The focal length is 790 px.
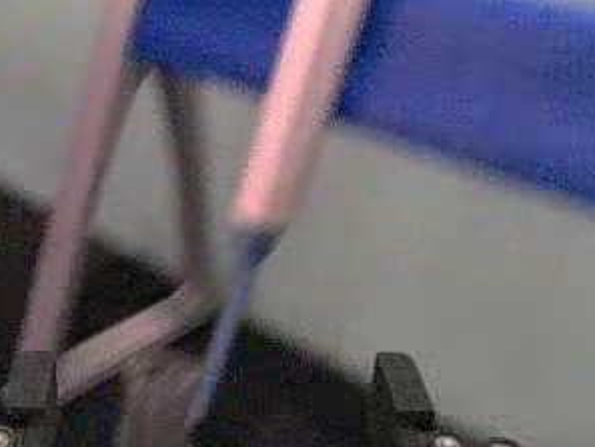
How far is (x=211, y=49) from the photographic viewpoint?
0.36 m

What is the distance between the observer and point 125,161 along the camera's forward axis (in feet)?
1.95

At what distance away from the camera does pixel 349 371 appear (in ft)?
1.72

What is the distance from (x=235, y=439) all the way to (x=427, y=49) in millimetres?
250

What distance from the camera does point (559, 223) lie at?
16.90 inches

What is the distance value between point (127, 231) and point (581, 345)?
1.088ft

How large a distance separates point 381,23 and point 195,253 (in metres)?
0.25

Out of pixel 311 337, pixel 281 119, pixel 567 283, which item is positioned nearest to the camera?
pixel 281 119

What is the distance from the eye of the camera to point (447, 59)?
1.005 ft

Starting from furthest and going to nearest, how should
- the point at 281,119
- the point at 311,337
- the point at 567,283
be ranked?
the point at 311,337, the point at 567,283, the point at 281,119

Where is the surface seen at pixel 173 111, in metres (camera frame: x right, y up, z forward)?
(-0.072, 0.065, 0.450)

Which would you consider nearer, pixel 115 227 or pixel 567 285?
pixel 567 285

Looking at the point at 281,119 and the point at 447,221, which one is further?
the point at 447,221

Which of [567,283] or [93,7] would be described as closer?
[567,283]

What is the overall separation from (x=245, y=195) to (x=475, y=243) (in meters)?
0.18

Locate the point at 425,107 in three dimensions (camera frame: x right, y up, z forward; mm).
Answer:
(49, 45, 312)

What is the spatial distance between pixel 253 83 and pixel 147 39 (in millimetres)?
66

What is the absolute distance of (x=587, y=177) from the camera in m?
0.28

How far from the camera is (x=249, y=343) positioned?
0.54m

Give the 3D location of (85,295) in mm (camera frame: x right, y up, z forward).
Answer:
(-150, -51, 553)

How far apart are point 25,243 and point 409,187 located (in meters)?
0.31

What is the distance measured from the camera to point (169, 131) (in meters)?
0.46

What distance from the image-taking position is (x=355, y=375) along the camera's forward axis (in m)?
0.52
